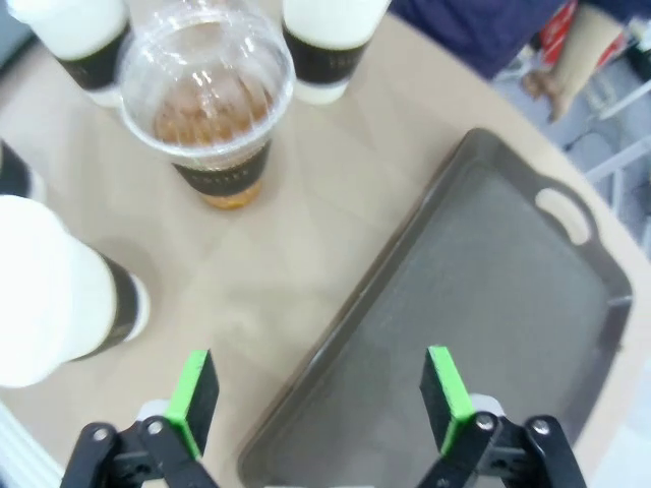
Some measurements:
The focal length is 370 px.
Relative to the camera, the surface at [97, 92] sits at a depth of 26.7 cm.
In this photo, of the surface at [284, 64] and the surface at [409, 256], the one closer to the camera is the surface at [284, 64].
The camera depth at the surface at [439, 148] is 34.3 cm.
From where the picture was taken, the surface at [68, 304] is about 12.7 cm away.
The estimated depth of the surface at [600, 407] from the camera is 33.2 cm.
From the lens, the surface at [228, 113] is about 15.2 cm away.
The vector from the surface at [409, 256] to the surface at [68, 304] has a length of 26.3 cm.
